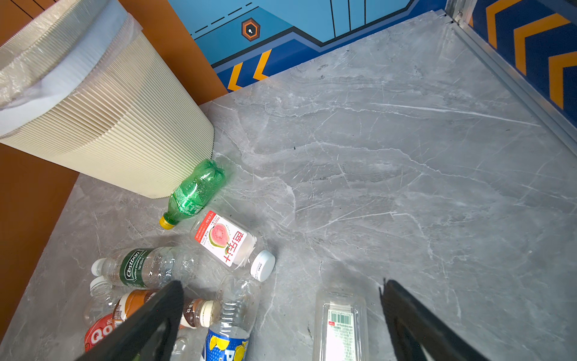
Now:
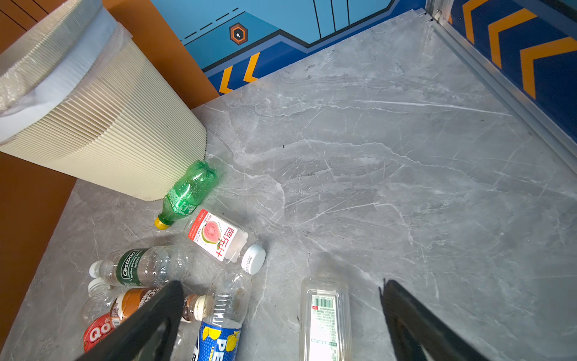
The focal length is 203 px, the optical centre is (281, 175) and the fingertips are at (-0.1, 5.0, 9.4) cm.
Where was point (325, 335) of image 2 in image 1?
[341, 354]
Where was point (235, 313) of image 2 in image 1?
[243, 322]
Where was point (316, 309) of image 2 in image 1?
[333, 325]
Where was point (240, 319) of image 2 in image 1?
[248, 328]
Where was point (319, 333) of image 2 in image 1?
[336, 350]
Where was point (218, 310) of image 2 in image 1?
[226, 318]
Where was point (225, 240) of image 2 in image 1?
[234, 245]
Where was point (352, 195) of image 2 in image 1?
[367, 203]
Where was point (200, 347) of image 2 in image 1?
[207, 358]
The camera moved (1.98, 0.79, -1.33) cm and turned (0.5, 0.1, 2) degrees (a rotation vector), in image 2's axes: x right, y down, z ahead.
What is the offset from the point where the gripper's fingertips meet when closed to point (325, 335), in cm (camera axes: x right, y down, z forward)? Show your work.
Match in image 1: (341, 354)
Lens distortion: small
With the camera's turn undone = (341, 354) rotated by (-0.5, -0.1, -2) degrees = (347, 355)
Parallax in x = 347 − 325 = 22 px
Pixels from centre = 347 − 281 = 66 px
Depth = (focal length × move right − pixels from centre × move ahead) / parallax = (203 × 1.98 − 66 × (-1.33)) / 22 = (401.94 − (-87.78)) / 22 = 489.72 / 22 = 22.3 cm
Right of the camera ≈ 4.8 cm
Down from the camera ≈ 16.6 cm
Offset = (right, down, depth) − fingertips = (4.8, 16.6, 22.3) − (-0.1, 5.0, 9.4) = (4.9, 11.6, 12.9) cm
Between the fingers? no
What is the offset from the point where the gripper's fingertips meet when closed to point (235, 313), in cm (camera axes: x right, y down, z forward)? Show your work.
Match in image 1: (243, 322)
Lens distortion: small
With the camera's turn undone = (243, 322) rotated by (-0.5, -0.1, -2) degrees = (248, 326)
Parallax in x = 248 − 235 = 13 px
Pixels from centre = 248 − 281 = -33 px
Depth = (focal length × move right − pixels from centre × move ahead) / parallax = (203 × 1.98 − (-33) × (-1.33)) / 13 = (401.94 − 43.89) / 13 = 358.05 / 13 = 27.5 cm
Right of the camera ≈ -6.3 cm
Down from the camera ≈ 17.6 cm
Offset = (right, down, depth) − fingertips = (-6.3, 17.6, 27.5) − (-0.1, 5.0, 9.4) = (-6.2, 12.6, 18.1) cm
Between the fingers? no
